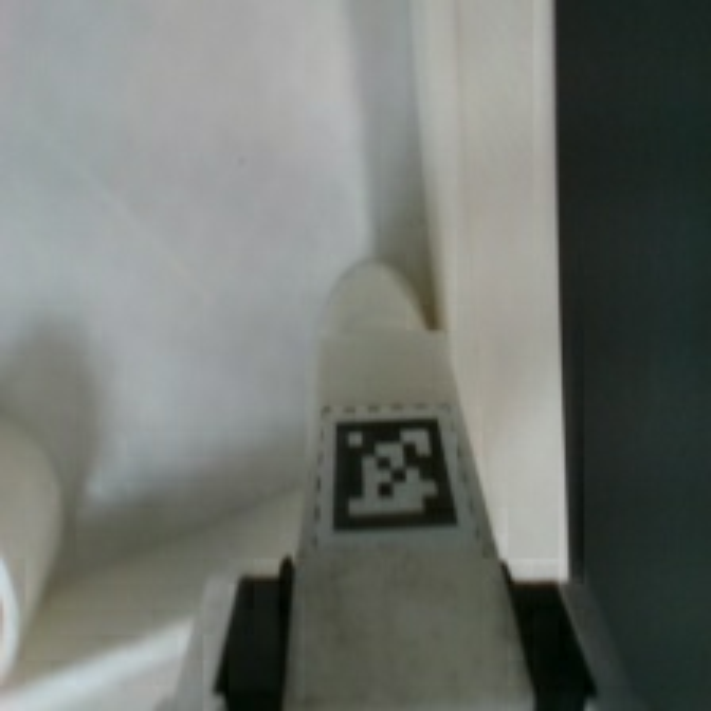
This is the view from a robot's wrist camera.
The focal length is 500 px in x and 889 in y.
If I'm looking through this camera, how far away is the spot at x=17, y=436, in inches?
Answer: 5.9in
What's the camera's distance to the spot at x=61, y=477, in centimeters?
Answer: 15.4cm
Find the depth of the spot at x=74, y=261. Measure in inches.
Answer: 5.6in
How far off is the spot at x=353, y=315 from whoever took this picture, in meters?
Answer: 0.135m
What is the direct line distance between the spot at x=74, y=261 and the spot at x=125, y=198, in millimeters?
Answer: 18mm
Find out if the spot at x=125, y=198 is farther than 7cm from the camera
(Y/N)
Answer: Y
